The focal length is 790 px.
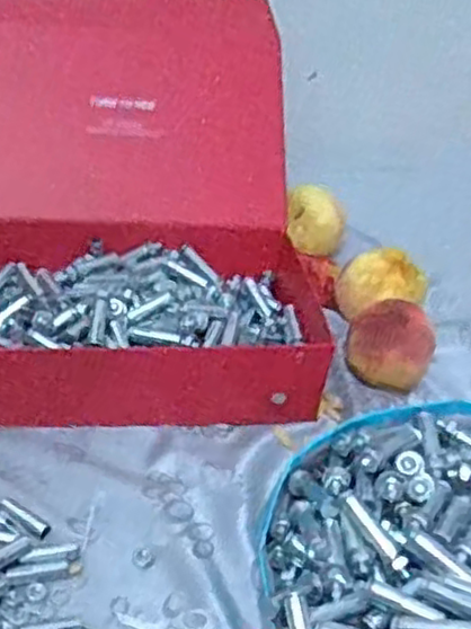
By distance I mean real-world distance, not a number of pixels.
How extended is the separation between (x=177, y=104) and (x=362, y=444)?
397 millimetres

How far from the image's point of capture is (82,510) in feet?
1.72

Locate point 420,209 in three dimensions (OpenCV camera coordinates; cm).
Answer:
(25.5, -14.2, 114.8)

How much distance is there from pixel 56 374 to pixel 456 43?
28.33 inches

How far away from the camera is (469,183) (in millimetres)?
1174

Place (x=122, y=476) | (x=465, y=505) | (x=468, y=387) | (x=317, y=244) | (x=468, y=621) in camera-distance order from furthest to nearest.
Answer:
1. (x=317, y=244)
2. (x=468, y=387)
3. (x=122, y=476)
4. (x=465, y=505)
5. (x=468, y=621)

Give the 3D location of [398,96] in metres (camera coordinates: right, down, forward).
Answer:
(0.201, -0.269, 1.052)

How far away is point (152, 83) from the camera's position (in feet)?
2.44

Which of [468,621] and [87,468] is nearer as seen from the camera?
[468,621]

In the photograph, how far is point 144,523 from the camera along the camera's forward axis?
1.724 ft

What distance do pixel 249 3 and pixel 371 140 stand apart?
1.040ft

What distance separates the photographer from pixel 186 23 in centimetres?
77.5

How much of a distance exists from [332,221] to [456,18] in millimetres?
364

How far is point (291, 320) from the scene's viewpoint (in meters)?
0.68

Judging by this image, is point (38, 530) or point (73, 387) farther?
point (73, 387)

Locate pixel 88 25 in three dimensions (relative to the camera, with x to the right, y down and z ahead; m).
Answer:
(-0.136, -0.261, 0.746)

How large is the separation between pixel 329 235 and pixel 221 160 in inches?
5.86

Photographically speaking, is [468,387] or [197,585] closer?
[197,585]

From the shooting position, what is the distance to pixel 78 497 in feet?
1.75

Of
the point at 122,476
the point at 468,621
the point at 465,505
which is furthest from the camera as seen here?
the point at 122,476

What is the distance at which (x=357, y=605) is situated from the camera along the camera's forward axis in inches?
15.87

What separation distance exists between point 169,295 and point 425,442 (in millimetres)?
240

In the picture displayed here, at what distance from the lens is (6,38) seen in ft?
2.31
